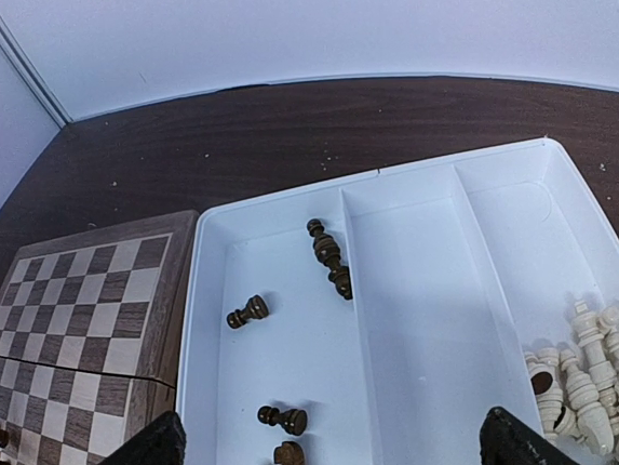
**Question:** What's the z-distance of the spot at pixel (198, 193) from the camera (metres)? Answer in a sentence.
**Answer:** The spot at pixel (198, 193) lies at roughly 0.350 metres from the camera.

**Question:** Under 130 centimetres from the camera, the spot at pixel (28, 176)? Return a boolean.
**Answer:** True

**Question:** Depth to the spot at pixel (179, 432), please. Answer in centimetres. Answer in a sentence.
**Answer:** Along the camera's viewing axis, the spot at pixel (179, 432) is 9.1 centimetres out.

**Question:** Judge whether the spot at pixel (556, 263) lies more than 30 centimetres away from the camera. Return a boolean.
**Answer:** False

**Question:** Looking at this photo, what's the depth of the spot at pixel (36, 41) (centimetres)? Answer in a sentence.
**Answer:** The distance from the camera to the spot at pixel (36, 41) is 51.5 centimetres.

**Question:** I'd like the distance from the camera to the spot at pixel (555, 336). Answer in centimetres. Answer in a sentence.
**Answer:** The estimated depth of the spot at pixel (555, 336) from the camera is 17.5 centimetres.

